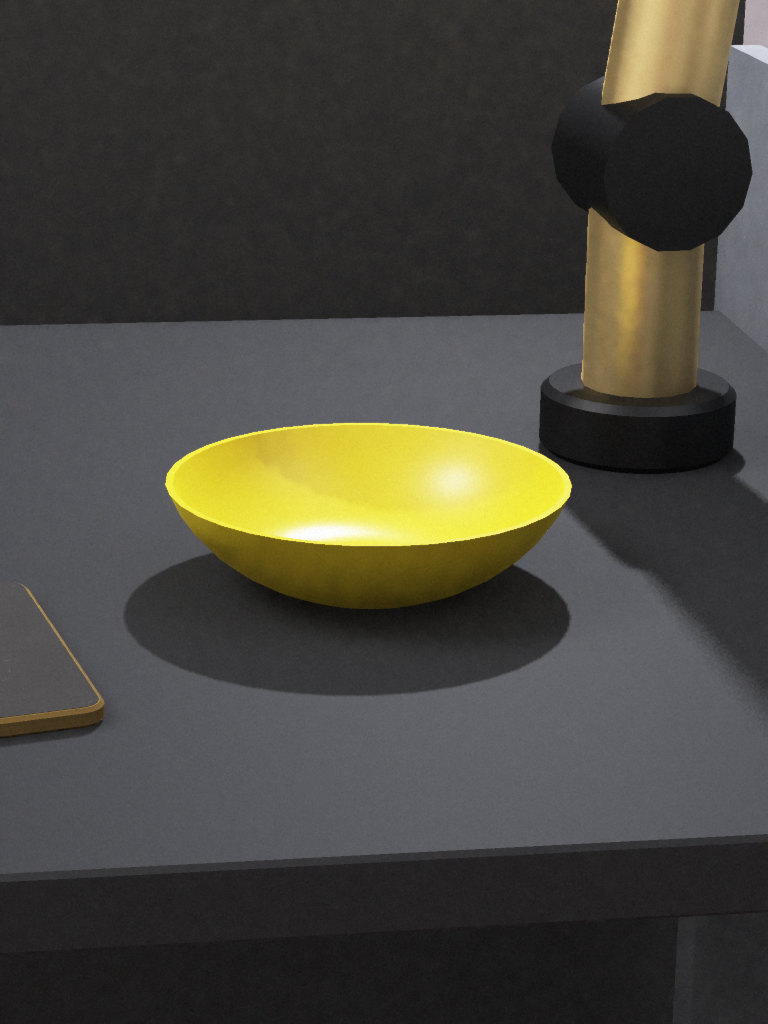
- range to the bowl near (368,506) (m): 1.14
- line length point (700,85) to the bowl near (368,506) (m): 0.27
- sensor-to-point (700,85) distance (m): 1.19
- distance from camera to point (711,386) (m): 1.26
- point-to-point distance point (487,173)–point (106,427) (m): 0.38
